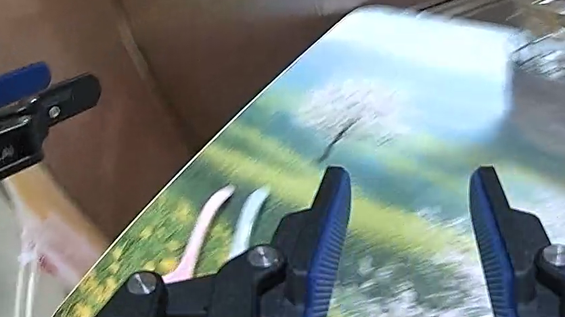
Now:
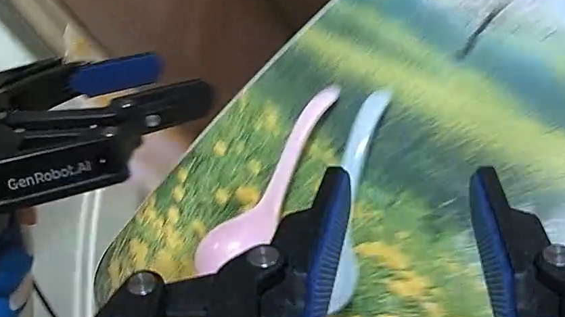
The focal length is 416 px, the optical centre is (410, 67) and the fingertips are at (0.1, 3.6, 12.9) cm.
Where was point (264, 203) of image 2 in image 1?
[180, 271]
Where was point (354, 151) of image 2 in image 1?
[241, 231]
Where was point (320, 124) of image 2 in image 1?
[219, 212]
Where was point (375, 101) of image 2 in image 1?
[258, 195]
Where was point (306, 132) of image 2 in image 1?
[209, 219]
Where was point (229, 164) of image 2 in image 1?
[154, 244]
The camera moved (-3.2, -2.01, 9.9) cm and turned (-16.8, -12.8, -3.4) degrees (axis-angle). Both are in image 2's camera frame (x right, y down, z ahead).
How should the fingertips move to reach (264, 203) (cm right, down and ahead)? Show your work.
Same point in image 1: (180, 271)
Lens distortion: too large to triangulate
Depth ≈ 22.5 cm
Right of the camera ≈ -8.6 cm
Down from the camera ≈ 8.0 cm
Offset = (right, down, depth) − fingertips = (-8.6, 8.0, 22.5) − (0.1, 3.6, 12.9) = (-8.7, 4.4, 9.6) cm
If I closed now, would that point be between the fingertips? no
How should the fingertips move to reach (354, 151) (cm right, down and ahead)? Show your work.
Same point in image 1: (241, 231)
Lens distortion: too large to triangulate
Depth ≈ 23.1 cm
Right of the camera = (x − centre x) × depth / focal length = (354 − 410) × 23.1 / 416 = -3.1 cm
Down from the camera = (y − centre y) × depth / focal length = (151 − 67) × 23.1 / 416 = 4.7 cm
Offset = (right, down, depth) − fingertips = (-3.1, 4.7, 23.1) − (0.1, 3.6, 12.9) = (-3.2, 1.1, 10.2) cm
If I closed now, would that point be between the fingertips? no
